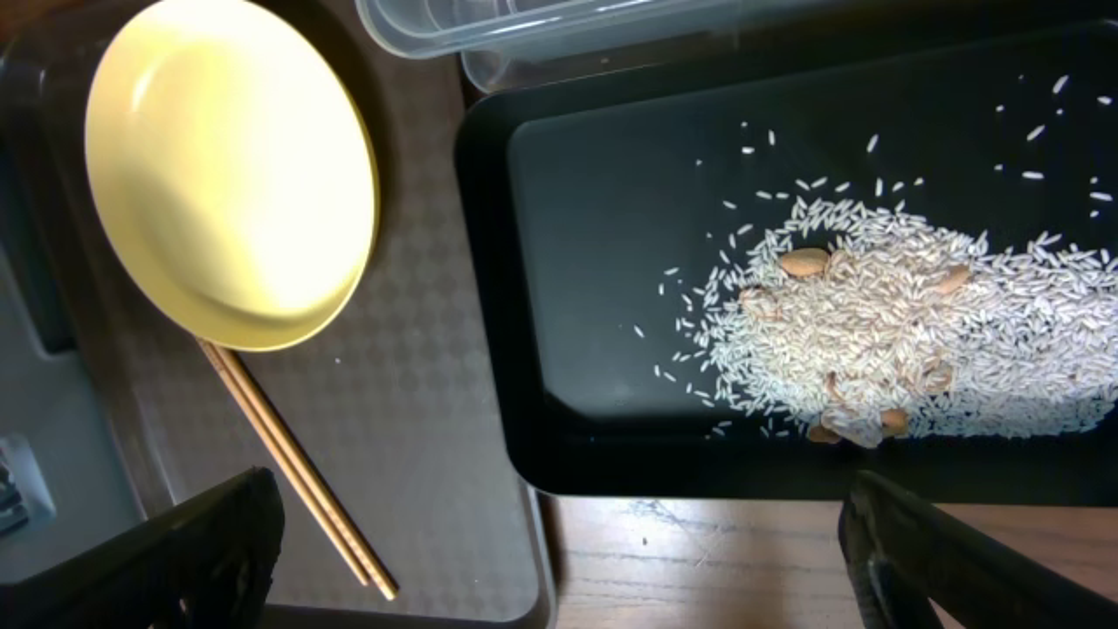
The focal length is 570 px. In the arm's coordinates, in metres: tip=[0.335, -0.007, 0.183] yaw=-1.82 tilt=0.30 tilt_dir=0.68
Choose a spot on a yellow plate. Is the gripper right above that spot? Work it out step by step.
Yellow plate: at (231, 165)
Spot straight below the gripper: (652, 290)
Offset right in the image ≈ -0.236 m
Offset up in the image ≈ 0.057 m
Image right, in the arm's axes = (cos(yaw), sin(yaw)) = (cos(-1.82), sin(-1.82)) = (-0.247, -0.969)
Image up, in the arm's axes = (-sin(yaw), cos(yaw)) = (0.969, -0.247)
Move = offset right * image right + offset up * image up = -0.236 * (-0.247, -0.969) + 0.057 * (0.969, -0.247) = (0.114, 0.215) m
Target = tip + move = (0.335, -0.007) + (0.114, 0.215) = (0.449, 0.208) m
Length of the move = sqrt(0.114^2 + 0.215^2) = 0.243 m
Lined up (within 0.02 m)? 0.243 >= 0.02, so no
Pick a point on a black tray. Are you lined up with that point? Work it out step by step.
Black tray: at (591, 198)
Spot straight below the gripper: (652, 290)
Offset right in the image ≈ -0.031 m
Offset up in the image ≈ 0.043 m
Image right, in the arm's axes = (cos(yaw), sin(yaw)) = (cos(-1.82), sin(-1.82)) = (-0.247, -0.969)
Image up, in the arm's axes = (-sin(yaw), cos(yaw)) = (0.969, -0.247)
Move = offset right * image right + offset up * image up = -0.031 * (-0.247, -0.969) + 0.043 * (0.969, -0.247) = (0.049, 0.019) m
Target = tip + move = (0.335, -0.007) + (0.049, 0.019) = (0.384, 0.012) m
Length of the move = sqrt(0.049^2 + 0.019^2) = 0.053 m
Lined up (within 0.02 m)? 0.053 >= 0.02, so no
